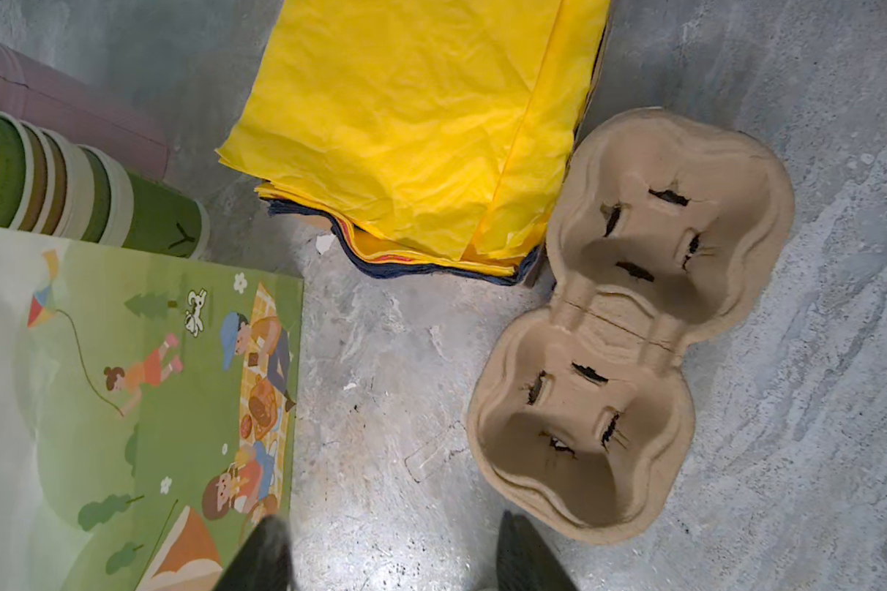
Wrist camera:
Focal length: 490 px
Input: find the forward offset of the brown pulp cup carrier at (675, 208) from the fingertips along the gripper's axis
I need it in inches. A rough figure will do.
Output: 8 inches.
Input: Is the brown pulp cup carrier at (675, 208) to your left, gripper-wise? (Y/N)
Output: N.
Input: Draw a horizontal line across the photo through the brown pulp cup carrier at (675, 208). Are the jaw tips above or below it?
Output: Below.
